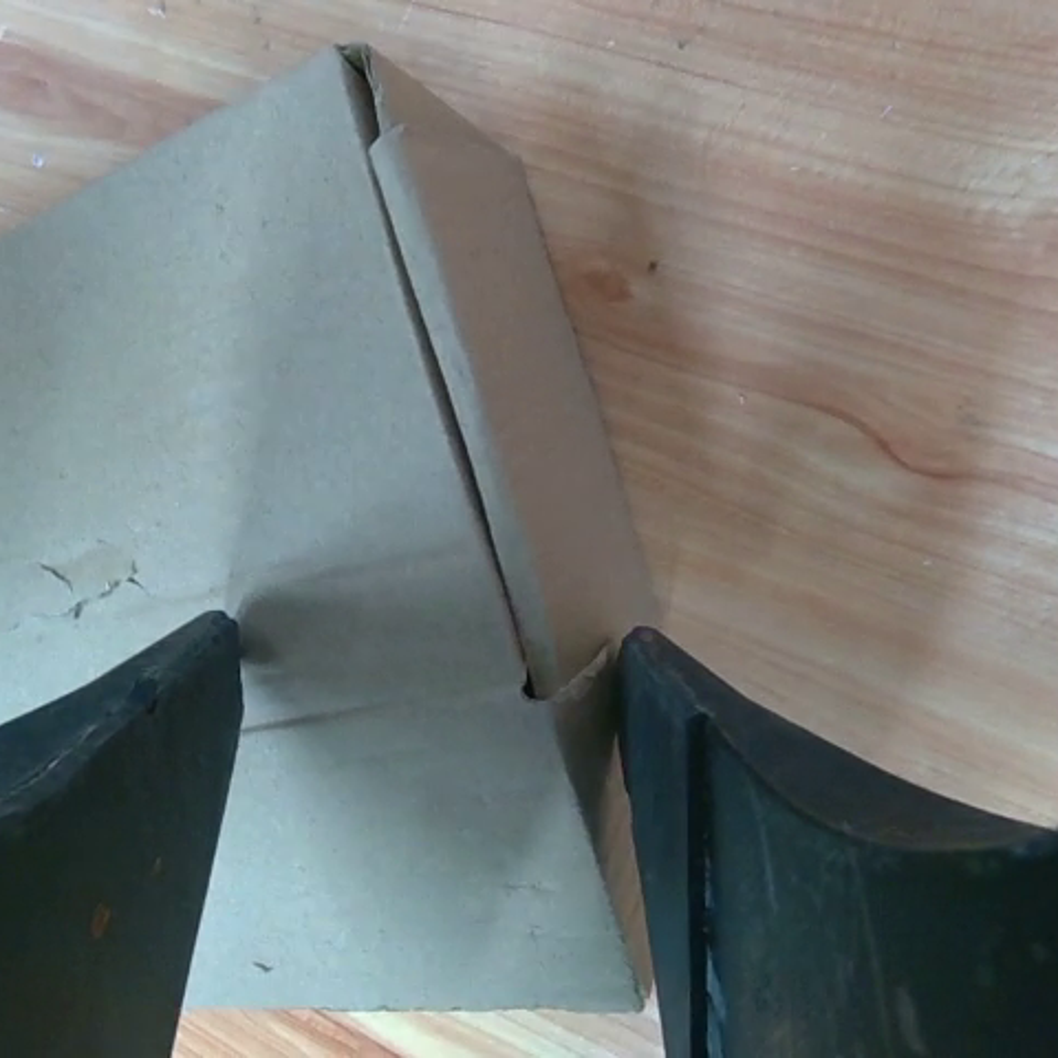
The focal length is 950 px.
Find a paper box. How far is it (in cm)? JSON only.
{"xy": [93, 486], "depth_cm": 15.7}
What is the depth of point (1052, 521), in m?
0.150
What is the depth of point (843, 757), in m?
0.091
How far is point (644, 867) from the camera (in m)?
0.120
